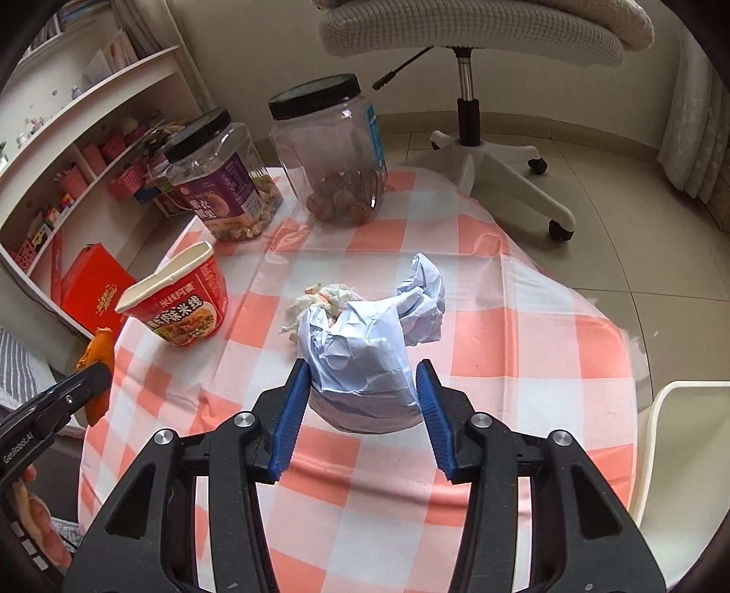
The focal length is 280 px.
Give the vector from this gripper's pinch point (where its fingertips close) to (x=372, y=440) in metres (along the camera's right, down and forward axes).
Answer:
(0.004, 0.066, 0.054)

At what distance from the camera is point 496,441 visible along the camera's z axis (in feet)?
0.213

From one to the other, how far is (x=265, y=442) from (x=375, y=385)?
0.141 ft

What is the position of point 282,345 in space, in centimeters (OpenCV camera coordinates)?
(-7.5, 4.3, 24.6)

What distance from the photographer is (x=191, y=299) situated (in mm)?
229

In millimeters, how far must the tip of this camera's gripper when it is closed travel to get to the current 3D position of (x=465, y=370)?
101

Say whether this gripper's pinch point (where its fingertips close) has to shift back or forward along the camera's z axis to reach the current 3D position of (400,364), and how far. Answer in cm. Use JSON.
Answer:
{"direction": "back", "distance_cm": 3.5}

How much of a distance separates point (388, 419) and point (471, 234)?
21.0 centimetres

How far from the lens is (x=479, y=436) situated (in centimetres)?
6.9

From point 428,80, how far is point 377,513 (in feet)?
3.894

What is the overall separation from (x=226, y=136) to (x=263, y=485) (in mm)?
350

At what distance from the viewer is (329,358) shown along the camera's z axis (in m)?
0.107

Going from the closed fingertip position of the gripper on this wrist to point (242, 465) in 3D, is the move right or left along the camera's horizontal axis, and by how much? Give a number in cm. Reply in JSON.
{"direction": "left", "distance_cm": 3.2}

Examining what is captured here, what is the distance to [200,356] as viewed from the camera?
0.849ft

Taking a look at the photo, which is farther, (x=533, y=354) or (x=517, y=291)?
(x=517, y=291)

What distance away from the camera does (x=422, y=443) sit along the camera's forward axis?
174 mm

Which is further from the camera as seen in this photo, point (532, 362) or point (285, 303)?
point (285, 303)

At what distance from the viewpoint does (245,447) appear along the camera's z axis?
2.65 inches

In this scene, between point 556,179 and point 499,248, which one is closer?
point 499,248

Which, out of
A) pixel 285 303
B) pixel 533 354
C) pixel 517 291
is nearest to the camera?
pixel 533 354

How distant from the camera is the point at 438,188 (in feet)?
1.079

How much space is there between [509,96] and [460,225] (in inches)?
37.85

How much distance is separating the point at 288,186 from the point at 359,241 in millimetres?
198

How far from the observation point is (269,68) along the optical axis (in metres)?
0.797

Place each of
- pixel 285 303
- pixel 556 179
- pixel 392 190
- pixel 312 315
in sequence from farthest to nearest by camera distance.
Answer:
1. pixel 556 179
2. pixel 392 190
3. pixel 285 303
4. pixel 312 315

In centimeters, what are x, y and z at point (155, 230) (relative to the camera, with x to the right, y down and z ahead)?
(-106.4, -34.4, 111.1)

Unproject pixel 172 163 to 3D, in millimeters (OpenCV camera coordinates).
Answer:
(-226, -159, 246)
